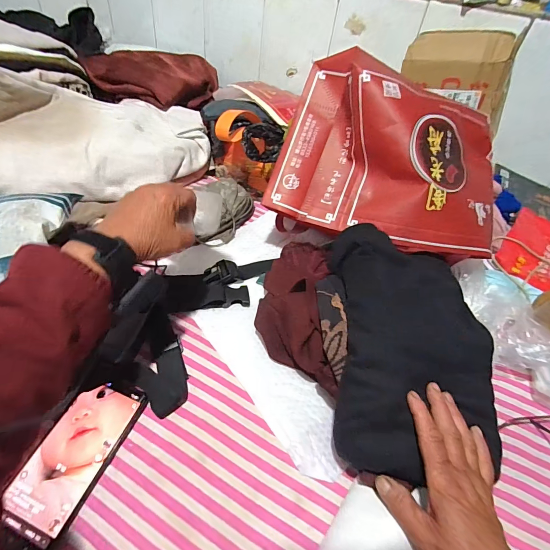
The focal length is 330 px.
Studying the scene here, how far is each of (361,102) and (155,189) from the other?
29.6cm

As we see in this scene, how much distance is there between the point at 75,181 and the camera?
567mm

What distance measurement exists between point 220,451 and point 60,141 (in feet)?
1.885

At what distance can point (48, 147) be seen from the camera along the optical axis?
558mm

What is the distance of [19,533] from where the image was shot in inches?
12.33

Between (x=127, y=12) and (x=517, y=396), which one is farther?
(x=127, y=12)

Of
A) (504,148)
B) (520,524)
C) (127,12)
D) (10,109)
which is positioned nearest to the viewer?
(520,524)

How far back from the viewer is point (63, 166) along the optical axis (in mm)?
560

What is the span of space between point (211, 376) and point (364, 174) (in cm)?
35.8

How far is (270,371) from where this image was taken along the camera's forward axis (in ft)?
1.441

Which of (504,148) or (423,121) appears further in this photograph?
(504,148)

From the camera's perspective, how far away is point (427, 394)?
351 millimetres

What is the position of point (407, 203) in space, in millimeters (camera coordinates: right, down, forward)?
(181, -99, 450)

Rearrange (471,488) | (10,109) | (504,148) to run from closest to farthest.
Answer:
(471,488) < (10,109) < (504,148)

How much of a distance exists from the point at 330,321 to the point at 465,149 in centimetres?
33.7

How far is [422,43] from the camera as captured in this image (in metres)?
0.641

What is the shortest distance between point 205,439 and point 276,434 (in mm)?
80

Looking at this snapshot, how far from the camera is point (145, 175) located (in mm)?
623

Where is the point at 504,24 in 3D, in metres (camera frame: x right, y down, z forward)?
(0.449, -0.490, 0.624)

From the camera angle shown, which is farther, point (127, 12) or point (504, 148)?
point (127, 12)

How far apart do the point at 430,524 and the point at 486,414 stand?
140 millimetres

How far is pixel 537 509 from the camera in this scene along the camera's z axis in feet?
1.223

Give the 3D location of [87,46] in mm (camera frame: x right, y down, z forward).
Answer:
(-530, -646, 892)
